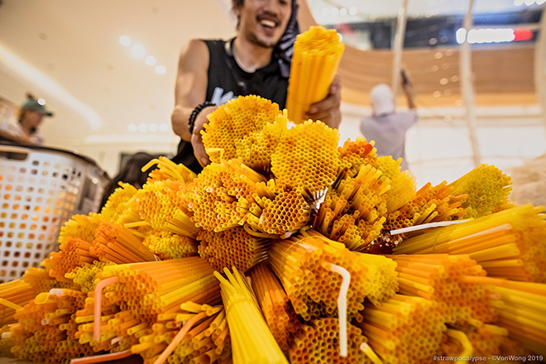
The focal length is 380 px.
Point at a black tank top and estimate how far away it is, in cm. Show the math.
Position in the image: (233, 88)
Endpoints: (172, 159), (271, 58)
Size in pixels = √((271 - 172)² + (159 - 58)²) = 141 px
Real size ≈ 44.5 cm
Distance from the camera = focal length · real size / size in pixels = 380 · 44.5 / 141 = 119.9 cm
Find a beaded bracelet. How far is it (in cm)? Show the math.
Position in the image: (197, 112)
Endpoints: (189, 126), (208, 101)
Size in pixels = √((208 - 189)² + (126 - 101)²) = 31 px
Real size ≈ 7.1 cm
Distance from the camera = focal length · real size / size in pixels = 380 · 7.1 / 31 = 87.0 cm
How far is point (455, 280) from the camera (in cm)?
52.9
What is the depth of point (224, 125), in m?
0.718
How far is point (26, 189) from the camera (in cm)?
109.1
